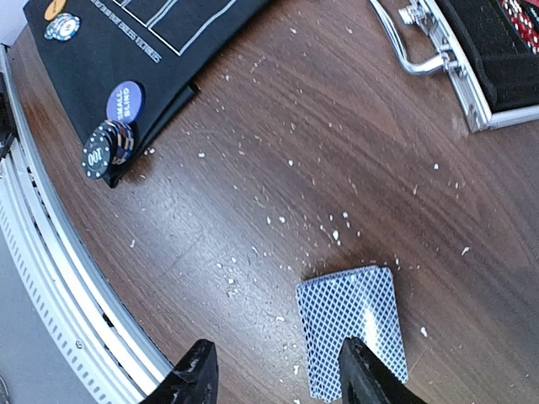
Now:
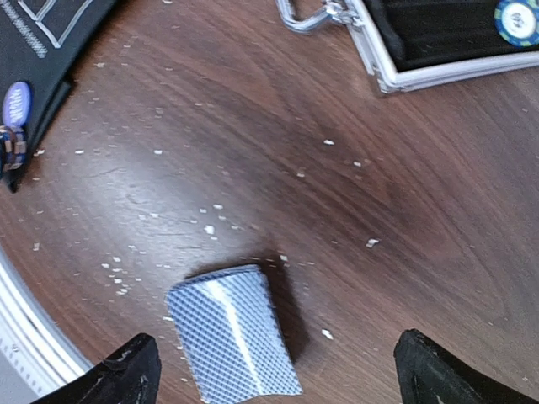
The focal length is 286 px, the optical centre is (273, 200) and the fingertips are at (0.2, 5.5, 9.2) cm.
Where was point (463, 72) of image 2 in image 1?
[532, 114]
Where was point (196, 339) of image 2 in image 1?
[322, 332]
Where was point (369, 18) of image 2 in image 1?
[469, 68]
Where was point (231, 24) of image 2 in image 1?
[356, 60]
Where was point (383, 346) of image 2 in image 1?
[466, 344]
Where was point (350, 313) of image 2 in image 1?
[444, 312]
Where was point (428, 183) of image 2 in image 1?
[506, 204]
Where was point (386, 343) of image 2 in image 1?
[469, 341]
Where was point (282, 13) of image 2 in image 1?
[399, 56]
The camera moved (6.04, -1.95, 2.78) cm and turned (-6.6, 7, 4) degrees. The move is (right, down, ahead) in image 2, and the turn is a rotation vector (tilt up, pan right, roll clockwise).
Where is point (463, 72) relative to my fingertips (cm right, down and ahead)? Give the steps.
In image 1: (532, 114)
Lens distortion: too large to triangulate
Depth by eye ≈ 12.9 cm
Right of the camera ≈ 11.0 cm
Down from the camera ≈ -7.4 cm
From the fingertips = (right, down, depth) − fingertips = (11.0, -7.4, 12.9) − (0.2, 5.5, 9.2) = (10.8, -12.9, 3.7) cm
If I closed now, would that point be between the fingertips? no
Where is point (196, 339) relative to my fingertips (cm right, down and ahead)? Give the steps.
In image 1: (322, 332)
Lens distortion: too large to triangulate
Depth by eye ≈ 14.9 cm
Right of the camera ≈ -4.5 cm
Down from the camera ≈ 8.1 cm
From the fingertips = (right, down, depth) − fingertips = (-4.5, 8.1, 14.9) − (0.2, 5.5, 9.2) = (-4.7, 2.6, 5.7) cm
If I closed now, would that point be between the fingertips? no
